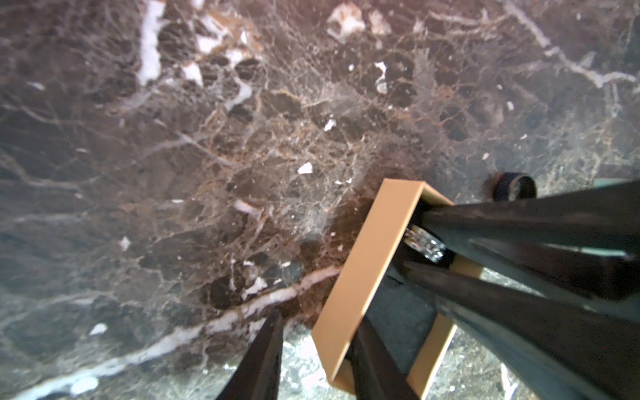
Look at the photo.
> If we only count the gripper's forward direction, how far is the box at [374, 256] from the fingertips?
Approx. 0.6 cm.
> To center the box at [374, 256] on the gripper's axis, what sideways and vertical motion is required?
The gripper should go 2.4 cm to the right and 2.8 cm up.
